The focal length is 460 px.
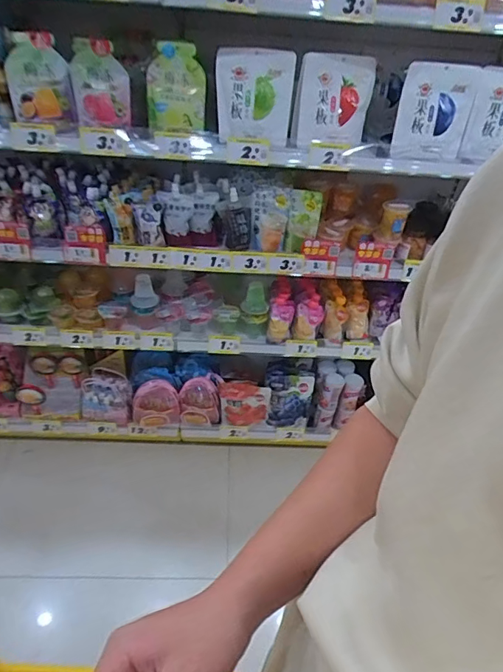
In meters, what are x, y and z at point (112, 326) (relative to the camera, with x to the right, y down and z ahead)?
(-0.427, -0.028, 1.406)

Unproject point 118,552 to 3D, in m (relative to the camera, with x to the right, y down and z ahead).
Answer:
(-0.397, 0.646, 1.365)

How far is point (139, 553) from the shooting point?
1.378 meters

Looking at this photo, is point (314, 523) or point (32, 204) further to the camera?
point (32, 204)

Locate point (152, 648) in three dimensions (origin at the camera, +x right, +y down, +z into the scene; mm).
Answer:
(-63, 197, 289)

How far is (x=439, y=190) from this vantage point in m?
1.442

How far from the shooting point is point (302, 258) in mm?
1258

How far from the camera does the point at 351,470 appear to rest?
0.394 m

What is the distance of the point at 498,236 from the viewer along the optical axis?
0.752 feet

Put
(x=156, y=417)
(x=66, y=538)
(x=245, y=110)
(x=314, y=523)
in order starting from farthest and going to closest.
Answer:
(x=156, y=417) → (x=66, y=538) → (x=245, y=110) → (x=314, y=523)

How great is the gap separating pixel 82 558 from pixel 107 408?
0.461 meters

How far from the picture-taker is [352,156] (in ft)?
3.593

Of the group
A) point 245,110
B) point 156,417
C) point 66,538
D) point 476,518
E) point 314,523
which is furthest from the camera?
point 156,417

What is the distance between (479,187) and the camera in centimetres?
24.1

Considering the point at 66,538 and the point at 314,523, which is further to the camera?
the point at 66,538

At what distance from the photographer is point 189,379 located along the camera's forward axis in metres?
1.596

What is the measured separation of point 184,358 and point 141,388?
0.180m

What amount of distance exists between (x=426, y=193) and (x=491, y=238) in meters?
1.387

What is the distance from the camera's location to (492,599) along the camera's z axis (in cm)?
19.0

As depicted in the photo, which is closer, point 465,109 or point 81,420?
point 465,109

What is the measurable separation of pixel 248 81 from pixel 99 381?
1033 millimetres

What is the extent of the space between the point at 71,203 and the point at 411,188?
1.034 metres

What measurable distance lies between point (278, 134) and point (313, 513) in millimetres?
956
